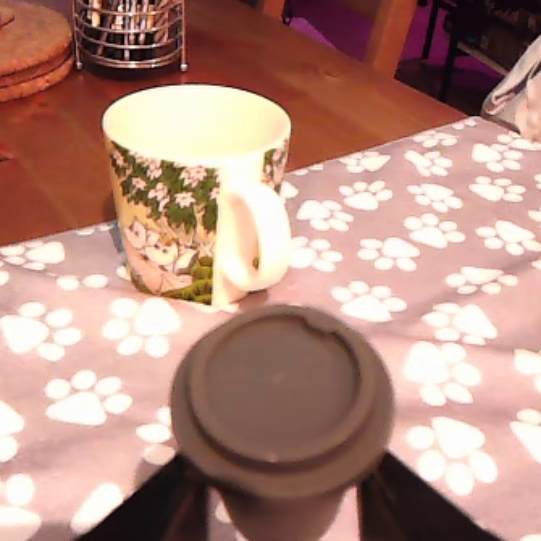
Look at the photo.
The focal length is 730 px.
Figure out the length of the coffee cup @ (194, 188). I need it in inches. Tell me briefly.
close to 4.2 inches
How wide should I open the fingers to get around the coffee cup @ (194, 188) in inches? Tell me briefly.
3.0 inches wide.
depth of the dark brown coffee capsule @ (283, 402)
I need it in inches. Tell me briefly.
The depth is 4.4 inches.
